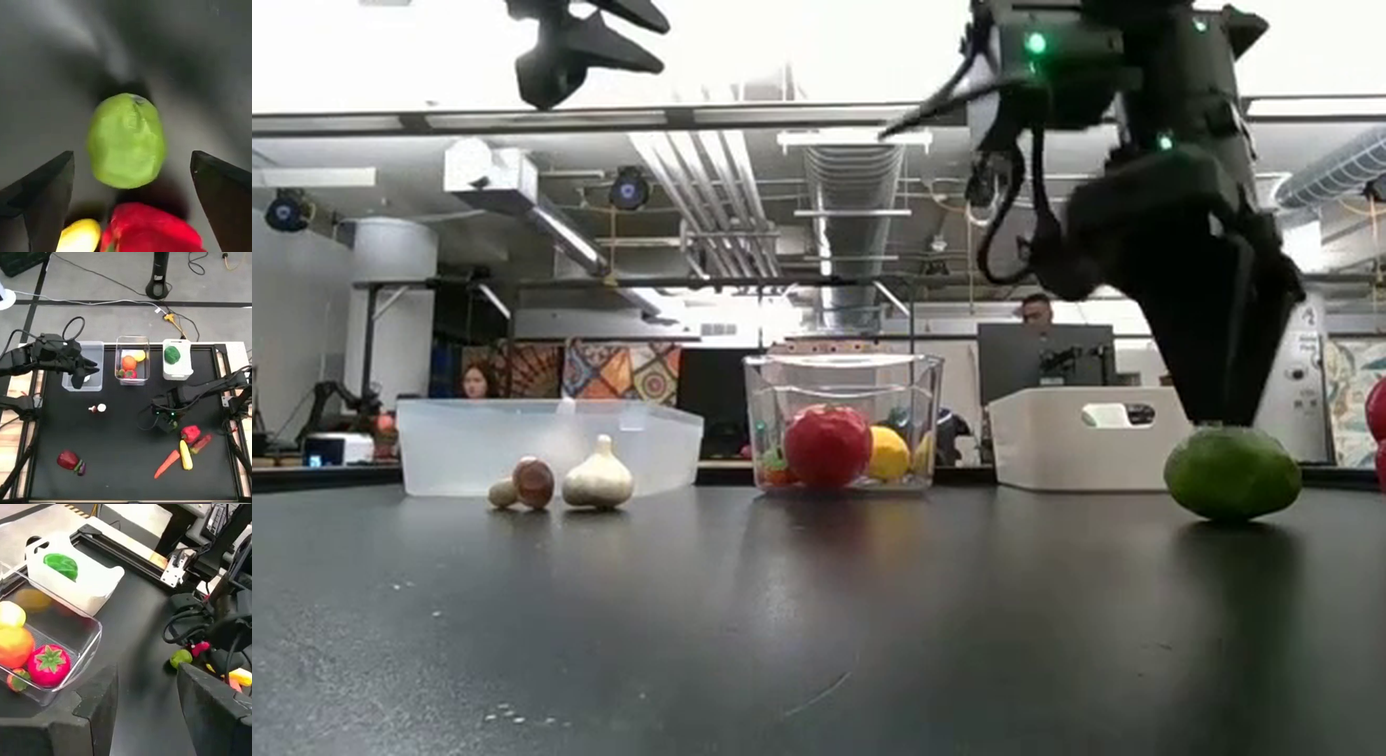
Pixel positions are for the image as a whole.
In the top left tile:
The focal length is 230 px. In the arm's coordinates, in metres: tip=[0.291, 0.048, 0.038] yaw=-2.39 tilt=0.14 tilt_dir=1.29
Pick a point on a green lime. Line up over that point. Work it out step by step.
Green lime: pixel (127, 141)
Spot straight below the gripper: (139, 162)
Gap right in the picture: about -0.006 m
Gap up in the picture: about 0.010 m
Picture right, in the arm's axes = (cos(yaw), sin(yaw)) = (cos(-2.39), sin(-2.39)) = (-0.731, -0.683)
Picture up, in the arm's axes = (-sin(yaw), cos(yaw)) = (0.683, -0.731)
Move = gap right * picture right + gap up * picture up = -0.006 * (-0.731, -0.683) + 0.010 * (0.683, -0.731) = (0.011, -0.003) m
Goal = tip + move = (0.291, 0.048) + (0.011, -0.003) = (0.302, 0.045) m
Length of the move = sqrt(0.011^2 + (-0.003)^2) = 0.011 m
Lined up to begin with (within 0.02 m)? 0.011 < 0.02, so yes
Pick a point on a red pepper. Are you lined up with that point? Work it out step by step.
Red pepper: pixel (153, 227)
Spot straight below the gripper: (139, 162)
Gap right in the picture: about 0.011 m
Gap up in the picture: about -0.060 m
Picture right, in the arm's axes = (cos(yaw), sin(yaw)) = (cos(-2.39), sin(-2.39)) = (-0.731, -0.683)
Picture up, in the arm's axes = (-sin(yaw), cos(yaw)) = (0.683, -0.731)
Move = gap right * picture right + gap up * picture up = 0.011 * (-0.731, -0.683) + (-0.060) * (0.683, -0.731) = (-0.049, 0.036) m
Goal = tip + move = (0.291, 0.048) + (-0.049, 0.036) = (0.242, 0.084) m
Length of the move = sqrt((-0.049)^2 + 0.036^2) = 0.061 m
Lined up (within 0.02 m)? 0.061 >= 0.02, so no
